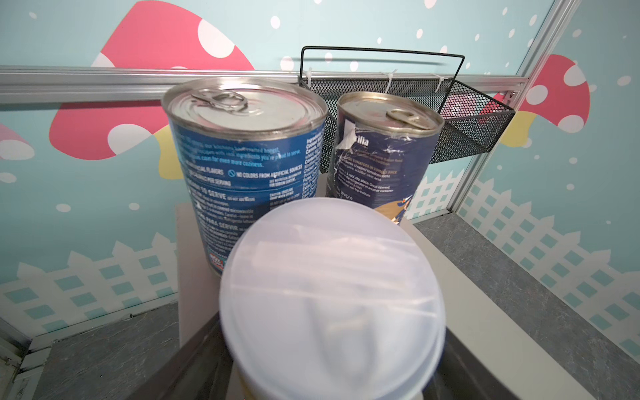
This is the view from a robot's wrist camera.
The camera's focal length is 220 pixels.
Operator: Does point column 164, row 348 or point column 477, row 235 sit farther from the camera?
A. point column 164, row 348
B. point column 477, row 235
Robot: B.
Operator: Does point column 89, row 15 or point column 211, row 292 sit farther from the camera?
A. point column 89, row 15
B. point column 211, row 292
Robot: A.
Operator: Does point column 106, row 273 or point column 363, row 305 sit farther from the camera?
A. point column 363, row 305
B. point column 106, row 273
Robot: B.
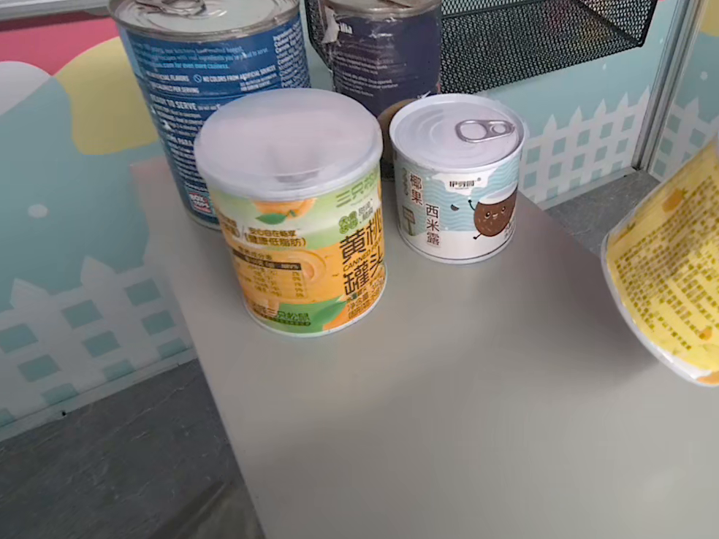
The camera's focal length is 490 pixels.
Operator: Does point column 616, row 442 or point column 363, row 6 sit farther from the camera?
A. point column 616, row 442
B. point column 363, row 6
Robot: B.
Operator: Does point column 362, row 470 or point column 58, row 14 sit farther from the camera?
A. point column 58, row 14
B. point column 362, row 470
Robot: A.
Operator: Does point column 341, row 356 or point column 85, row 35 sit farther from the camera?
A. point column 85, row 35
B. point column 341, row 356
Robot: A.
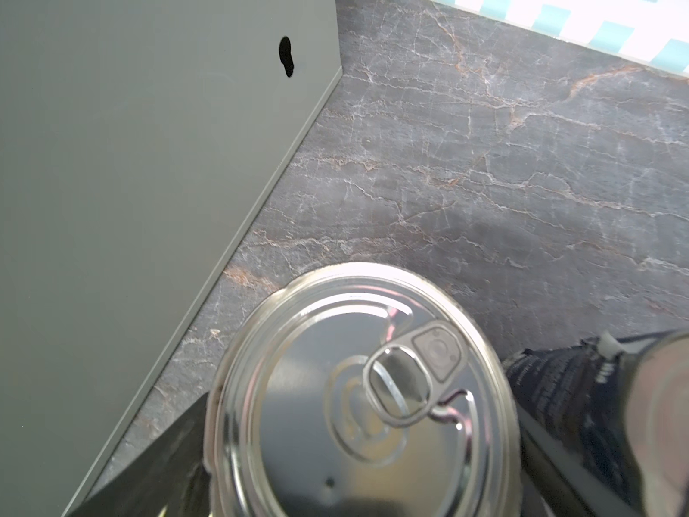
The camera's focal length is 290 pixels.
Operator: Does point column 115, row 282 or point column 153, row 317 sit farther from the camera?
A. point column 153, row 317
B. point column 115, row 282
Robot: A.
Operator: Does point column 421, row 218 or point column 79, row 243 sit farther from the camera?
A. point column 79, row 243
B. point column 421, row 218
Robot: B.
